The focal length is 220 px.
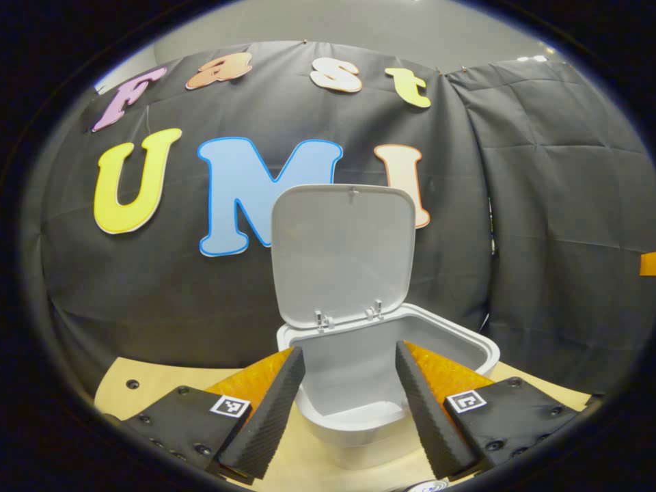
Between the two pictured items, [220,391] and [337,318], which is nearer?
[220,391]

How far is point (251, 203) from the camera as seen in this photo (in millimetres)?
550

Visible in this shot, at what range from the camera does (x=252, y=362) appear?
552 millimetres

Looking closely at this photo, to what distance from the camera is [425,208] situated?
2.375 feet

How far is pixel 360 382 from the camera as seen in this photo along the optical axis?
347 millimetres

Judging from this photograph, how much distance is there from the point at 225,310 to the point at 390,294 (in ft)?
1.432

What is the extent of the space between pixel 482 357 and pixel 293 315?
0.885ft

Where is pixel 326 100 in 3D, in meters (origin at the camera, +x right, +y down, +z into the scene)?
(-0.016, -0.581, 0.613)

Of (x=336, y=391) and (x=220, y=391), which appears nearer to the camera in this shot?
(x=220, y=391)

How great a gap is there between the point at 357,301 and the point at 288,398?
0.262 m

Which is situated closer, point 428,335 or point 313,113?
point 428,335

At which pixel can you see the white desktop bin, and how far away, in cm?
(455, 338), 23.2 cm

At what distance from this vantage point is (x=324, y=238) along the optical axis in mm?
309

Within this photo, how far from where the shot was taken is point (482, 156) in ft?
2.470

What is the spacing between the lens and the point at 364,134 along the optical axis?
2.149 feet

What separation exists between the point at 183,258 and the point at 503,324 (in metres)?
1.173

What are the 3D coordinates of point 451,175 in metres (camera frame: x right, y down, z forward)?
(0.501, -0.334, 0.756)

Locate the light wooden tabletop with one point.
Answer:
[147, 387]

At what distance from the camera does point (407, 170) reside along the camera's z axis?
2.298 feet
